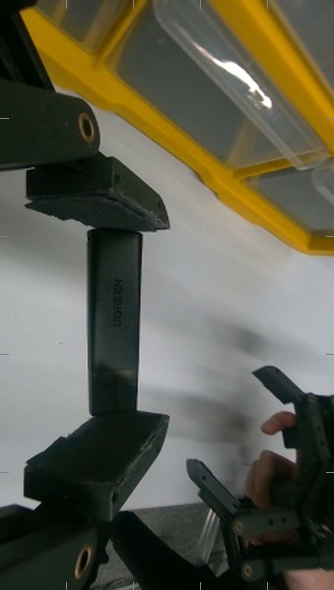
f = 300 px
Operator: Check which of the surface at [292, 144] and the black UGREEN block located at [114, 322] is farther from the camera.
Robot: The surface at [292, 144].
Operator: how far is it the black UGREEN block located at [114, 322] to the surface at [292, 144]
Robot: 14.7 centimeters.
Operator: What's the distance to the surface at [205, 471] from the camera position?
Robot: 20.8 centimeters.
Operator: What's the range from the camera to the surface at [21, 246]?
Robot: 19.3 centimeters.
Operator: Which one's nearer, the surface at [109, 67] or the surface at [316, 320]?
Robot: The surface at [109, 67].
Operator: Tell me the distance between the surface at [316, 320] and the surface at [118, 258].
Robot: 35.4 centimeters.
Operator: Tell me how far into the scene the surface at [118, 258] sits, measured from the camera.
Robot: 8.9 centimeters.
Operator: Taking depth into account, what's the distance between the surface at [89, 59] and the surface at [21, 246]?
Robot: 11.7 centimeters.
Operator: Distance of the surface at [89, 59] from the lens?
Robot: 17.1 centimeters.
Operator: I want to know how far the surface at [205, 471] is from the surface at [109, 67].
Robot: 26.2 centimeters.
